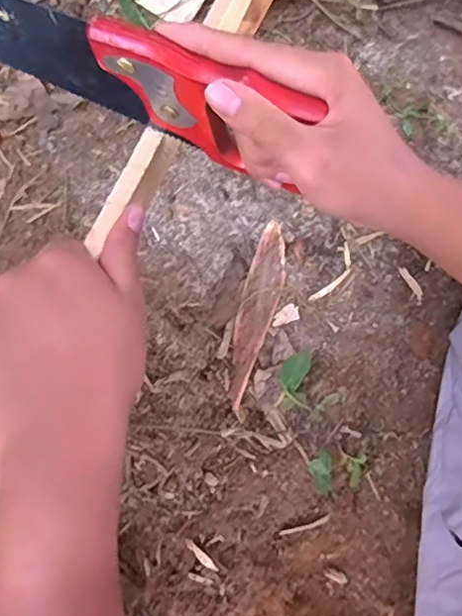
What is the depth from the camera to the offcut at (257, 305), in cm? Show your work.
Opposite edges: (281, 228), (231, 405)
True span parallel to the image plane ≈ 15.5 cm
Apparent span = √((281 − 231)² + (405 − 228)²) = 184 px
Focal length ≈ 570 px
Distance = focal length × true span / apparent span = 570 × 15.5 / 184 = 48.0 cm
